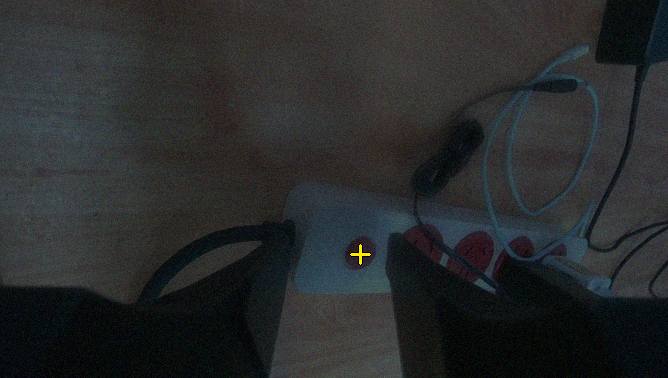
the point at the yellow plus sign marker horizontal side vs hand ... right
